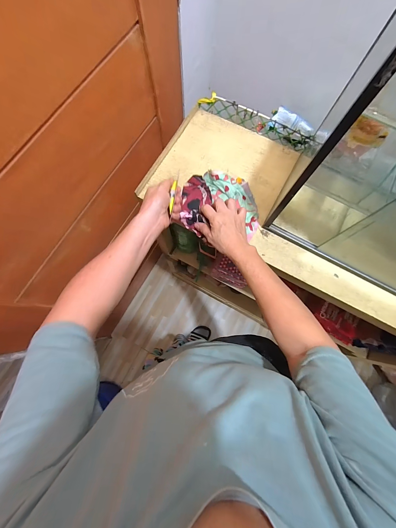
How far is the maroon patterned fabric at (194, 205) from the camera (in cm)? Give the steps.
Edge pixels: (202, 177), (197, 236)
True size ~ 13.3 cm
Size in pixels = sqrt((202 - 197)**2 + (236 - 177)**2) = 59 px
Focal length ~ 230 px
Distance from the camera = focal length * true size / size in pixels = 230 * 13.3 / 59 = 51.8 cm
